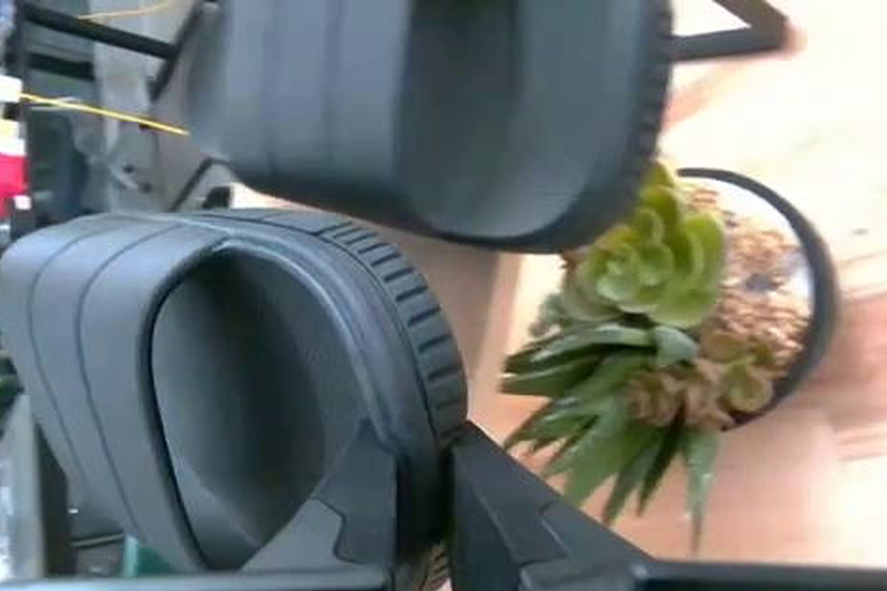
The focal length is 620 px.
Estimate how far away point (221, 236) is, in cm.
11.3
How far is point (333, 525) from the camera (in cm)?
6.8
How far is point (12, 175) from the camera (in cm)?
236.1
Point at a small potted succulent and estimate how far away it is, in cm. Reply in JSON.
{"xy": [679, 343], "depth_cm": 20.3}
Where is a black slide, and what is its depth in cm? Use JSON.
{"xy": [226, 333], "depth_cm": 13.1}
